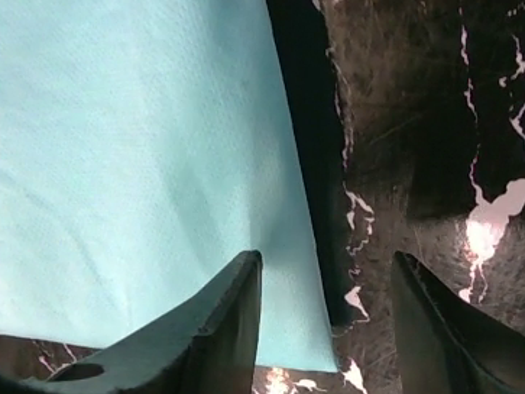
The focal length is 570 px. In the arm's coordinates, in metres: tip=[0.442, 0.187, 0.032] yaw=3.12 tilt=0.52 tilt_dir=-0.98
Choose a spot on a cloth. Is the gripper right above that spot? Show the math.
Cloth: at (80, 145)
Where the gripper would land: (349, 222)
Error right in the image ≈ -0.072 m
Error up in the image ≈ 0.025 m
Image right, in the arm's axes = (cos(yaw), sin(yaw)) = (cos(3.12), sin(3.12)) = (-1.000, 0.022)
Image up, in the arm's axes = (-sin(yaw), cos(yaw)) = (-0.022, -1.000)
Move = error right × image right + error up × image up = -0.072 × (-1.000, 0.022) + 0.025 × (-0.022, -1.000) = (0.071, -0.027) m
Target = tip + move = (0.442, 0.187) + (0.071, -0.027) = (0.513, 0.160) m
Distance to move = √(0.071² + (-0.027)²) = 0.076 m
Lined up (within 0.02 m)? 0.076 ≥ 0.02, so no
